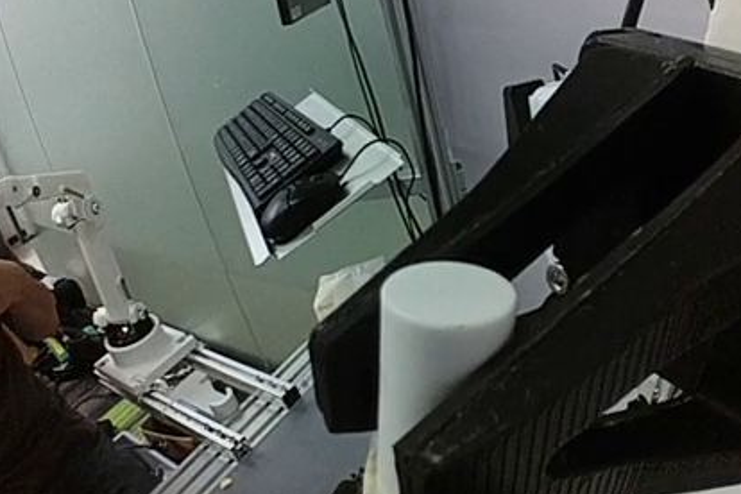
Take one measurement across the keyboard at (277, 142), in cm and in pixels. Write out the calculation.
Real span ≈ 14.1 cm
Edge pixels: (230, 174), (311, 120)
Apparent span = √((311 − 230)² + (174 − 120)²) = 97 px
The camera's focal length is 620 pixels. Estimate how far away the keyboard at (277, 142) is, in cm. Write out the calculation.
Depth = focal length × real span ÷ apparent span = 620 × 14.1 ÷ 97 = 90.1 cm
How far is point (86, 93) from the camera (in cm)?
186.3
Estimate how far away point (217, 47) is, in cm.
142.1
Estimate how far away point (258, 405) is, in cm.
87.4
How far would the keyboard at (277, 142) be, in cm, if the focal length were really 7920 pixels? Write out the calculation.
Depth = focal length × real span ÷ apparent span = 7920 × 14.1 ÷ 97 = 1151.3 cm
